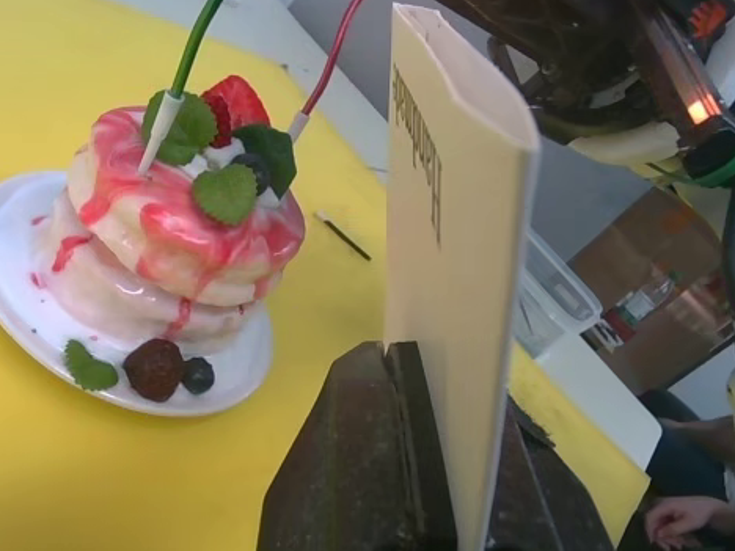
Question: Camera-to-spot at pixel <407, 11> range? In millimeters, please.
Answer: 93 mm or so.

Question: Which of the two, the spot at pixel <416, 360> or the spot at pixel <148, 162>, is further from the camera?
Answer: The spot at pixel <148, 162> is further.

Question: Is the spot at pixel <173, 132> or the spot at pixel <558, 121> the nearer one?
Answer: Looks like the spot at pixel <173, 132>.

Question: Report the depth value at the spot at pixel <21, 363>. In millimeters, please.
Answer: Around 178 mm.

